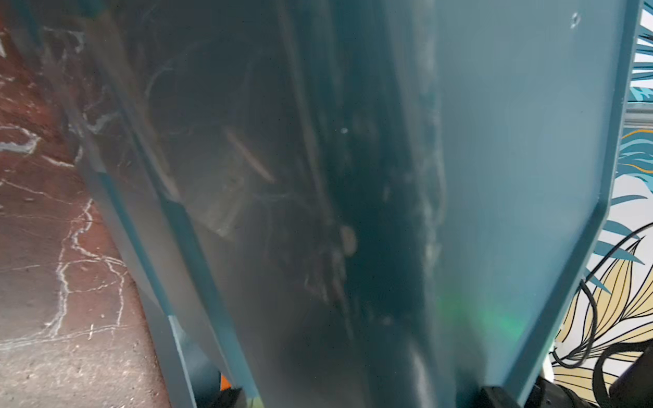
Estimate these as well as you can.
(1) what is distance of the spot at pixel (645, 400) to the camera
Use centimeters. Round it. Say it as you would aloud.
Solution: Twenty-one centimetres.
(2) I want the depth gap: how far behind the spot at pixel (4, 45) is the spot at pixel (42, 300), in centimeters? Round it. Say it as you would aloud.
Solution: Three centimetres.
(3) Could you estimate how far the spot at pixel (19, 373) is from the camera, in centimeters? Round it. Say it as you would aloud.
Solution: Twenty-one centimetres.
(4) How much distance separates the camera from the spot at pixel (89, 263), in centimeters? Round it. Say it as you would aloud.
Solution: Twenty-three centimetres.
(5) Tell me the distance between the camera and the spot at pixel (53, 205). Use centimeters. Round it. Say it as you would aloud.
Solution: Twenty-one centimetres.
(6) How far does the spot at pixel (560, 134) lie from the point of view of this shot, in centimeters? Round it. Say it as you would aloud.
Solution: Ten centimetres.
(7) Now find how far the spot at pixel (42, 300) is from the spot at pixel (53, 205). Use centimeters. Round it. Say it as you would aloud.
Solution: Five centimetres.
